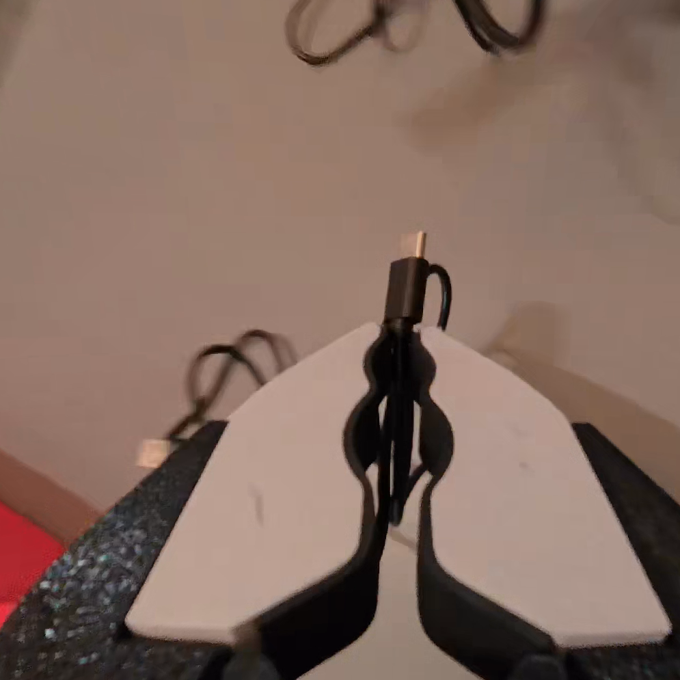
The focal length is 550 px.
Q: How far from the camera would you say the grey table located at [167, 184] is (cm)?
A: 28.2 cm
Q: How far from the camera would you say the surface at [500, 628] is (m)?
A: 0.061 m
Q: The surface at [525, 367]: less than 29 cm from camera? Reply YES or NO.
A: YES
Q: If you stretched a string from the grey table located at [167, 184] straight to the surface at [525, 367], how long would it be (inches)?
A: 7.6 in
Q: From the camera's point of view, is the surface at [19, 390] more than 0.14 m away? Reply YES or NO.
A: YES
